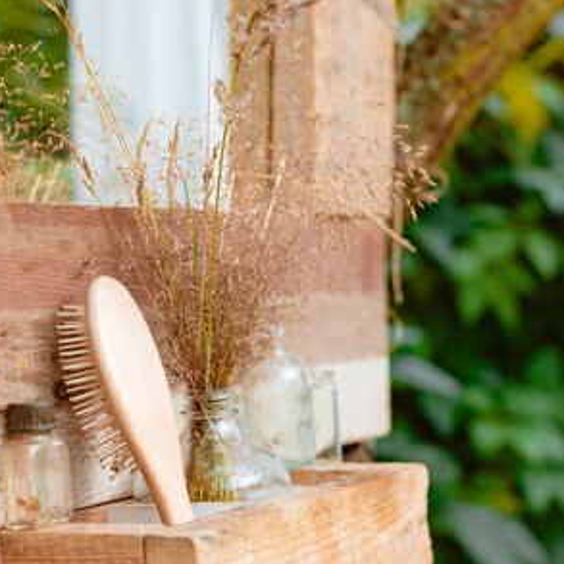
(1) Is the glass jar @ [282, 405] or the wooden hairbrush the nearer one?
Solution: the wooden hairbrush
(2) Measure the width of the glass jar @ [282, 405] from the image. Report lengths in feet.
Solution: approximately 0.2 ft
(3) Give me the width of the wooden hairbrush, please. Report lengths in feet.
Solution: approximately 0.2 ft
